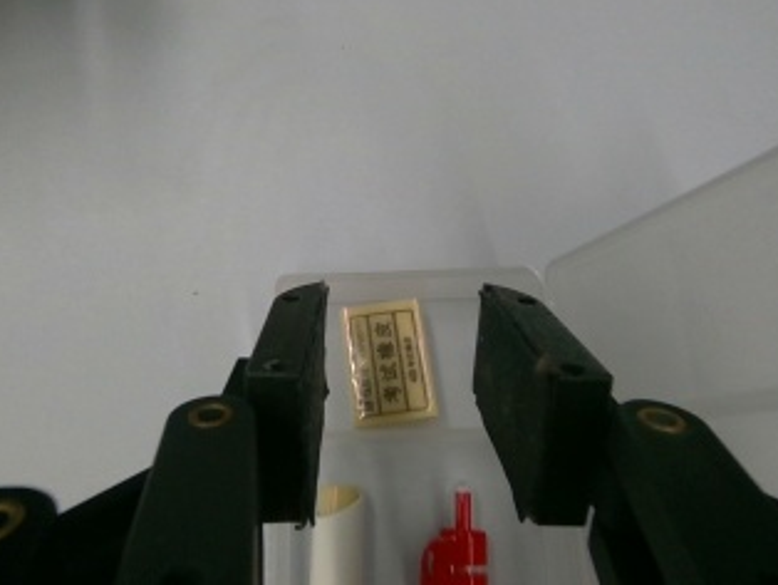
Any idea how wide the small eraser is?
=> 0.02 m
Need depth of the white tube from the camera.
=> 0.13 m
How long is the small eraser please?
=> 0.03 m
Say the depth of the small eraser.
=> 0.14 m
